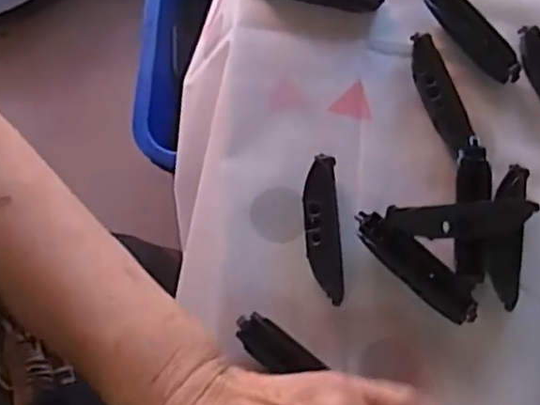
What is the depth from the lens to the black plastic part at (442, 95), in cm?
40.7
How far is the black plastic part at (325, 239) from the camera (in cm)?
37.4
